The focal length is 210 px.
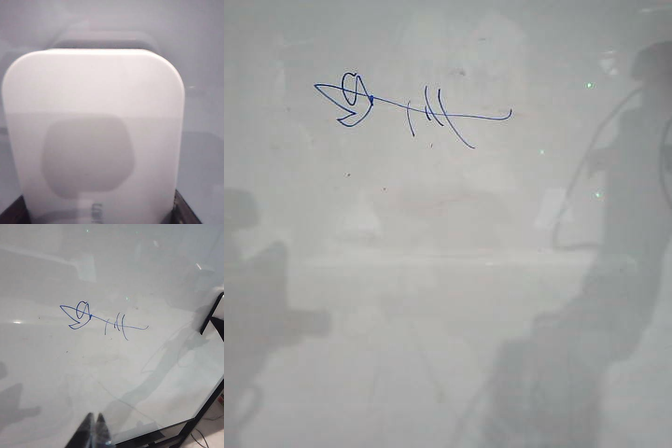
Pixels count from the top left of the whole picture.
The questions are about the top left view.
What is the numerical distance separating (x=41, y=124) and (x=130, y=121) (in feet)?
0.104

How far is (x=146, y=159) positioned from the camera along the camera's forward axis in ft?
0.261

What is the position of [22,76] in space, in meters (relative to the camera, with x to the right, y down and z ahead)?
(-0.030, -0.012, 0.072)

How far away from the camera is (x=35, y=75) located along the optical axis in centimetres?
7.2

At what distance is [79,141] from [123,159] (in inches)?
0.71

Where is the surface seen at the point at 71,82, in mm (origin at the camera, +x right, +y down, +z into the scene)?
(-14, -10, 72)

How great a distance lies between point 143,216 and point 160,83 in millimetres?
55

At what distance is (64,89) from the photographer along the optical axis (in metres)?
0.073

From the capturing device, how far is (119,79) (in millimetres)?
71

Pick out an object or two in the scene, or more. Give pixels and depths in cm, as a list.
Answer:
- whiteboard eraser (93, 131): 7.7 cm

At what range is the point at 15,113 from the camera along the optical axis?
0.076 metres

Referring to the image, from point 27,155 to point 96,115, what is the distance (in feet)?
0.100

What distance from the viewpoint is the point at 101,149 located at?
0.259 feet

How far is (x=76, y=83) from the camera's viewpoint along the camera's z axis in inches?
2.84

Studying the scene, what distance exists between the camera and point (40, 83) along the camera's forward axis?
73 millimetres
